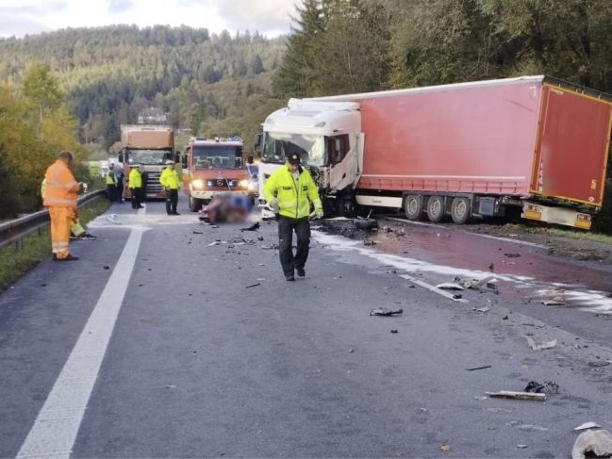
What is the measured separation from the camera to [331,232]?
18.5 m

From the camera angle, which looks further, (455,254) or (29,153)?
(29,153)

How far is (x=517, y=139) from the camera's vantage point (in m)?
18.9

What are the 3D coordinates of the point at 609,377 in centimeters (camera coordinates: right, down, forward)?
(208, 101, 544)

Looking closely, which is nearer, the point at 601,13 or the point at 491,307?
the point at 491,307

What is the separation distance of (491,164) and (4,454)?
17236 millimetres

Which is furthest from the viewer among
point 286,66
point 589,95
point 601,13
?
point 286,66

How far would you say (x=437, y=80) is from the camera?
32628mm

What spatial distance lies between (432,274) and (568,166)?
9.53 meters

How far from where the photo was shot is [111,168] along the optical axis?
119 feet

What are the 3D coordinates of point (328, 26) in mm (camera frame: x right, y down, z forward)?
(1581, -14163, 55438)

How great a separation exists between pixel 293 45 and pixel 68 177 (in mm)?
57549

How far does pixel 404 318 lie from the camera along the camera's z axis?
25.2 ft

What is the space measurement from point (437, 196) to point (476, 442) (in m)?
18.3

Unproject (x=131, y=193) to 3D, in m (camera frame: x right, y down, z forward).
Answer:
(-7.12, -1.46, 32.37)

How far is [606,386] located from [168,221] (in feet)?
61.5

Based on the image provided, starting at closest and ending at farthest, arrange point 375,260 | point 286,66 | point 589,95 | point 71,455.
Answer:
point 71,455 → point 375,260 → point 589,95 → point 286,66

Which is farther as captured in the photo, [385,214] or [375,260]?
[385,214]

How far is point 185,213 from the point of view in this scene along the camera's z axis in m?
27.3

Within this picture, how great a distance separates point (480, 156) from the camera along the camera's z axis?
2024 centimetres

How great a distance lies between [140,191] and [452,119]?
603 inches

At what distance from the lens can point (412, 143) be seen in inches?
885

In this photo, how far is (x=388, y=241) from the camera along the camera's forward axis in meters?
16.1
